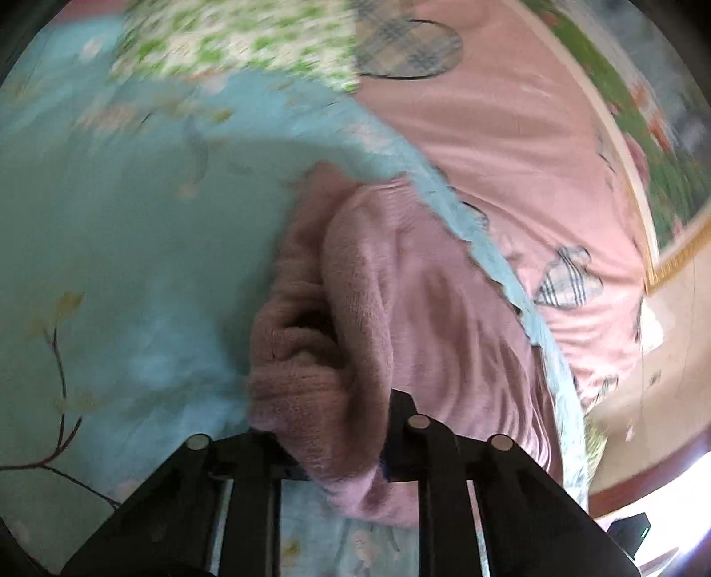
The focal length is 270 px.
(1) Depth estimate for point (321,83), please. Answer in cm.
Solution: 32.1
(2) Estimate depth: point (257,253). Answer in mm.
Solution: 161
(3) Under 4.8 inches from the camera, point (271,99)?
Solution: No.
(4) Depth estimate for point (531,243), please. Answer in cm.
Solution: 43.4
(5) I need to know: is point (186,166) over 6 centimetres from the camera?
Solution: Yes.
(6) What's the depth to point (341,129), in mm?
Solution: 298
